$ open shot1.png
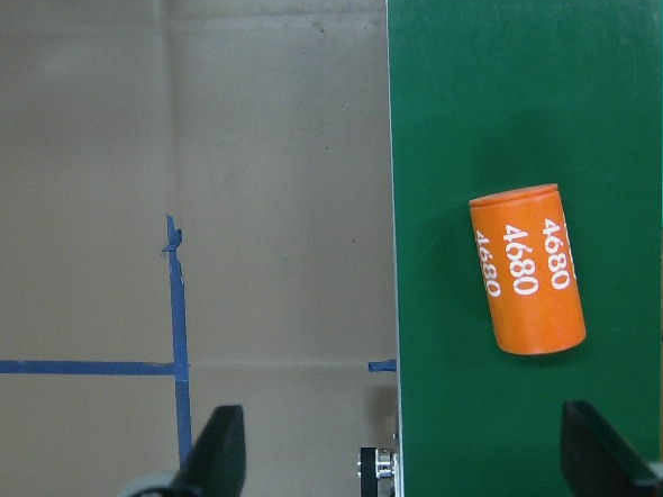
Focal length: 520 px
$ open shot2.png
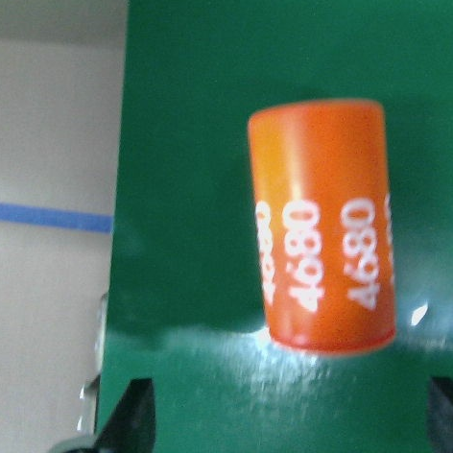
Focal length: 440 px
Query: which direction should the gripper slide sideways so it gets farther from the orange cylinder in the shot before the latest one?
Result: left
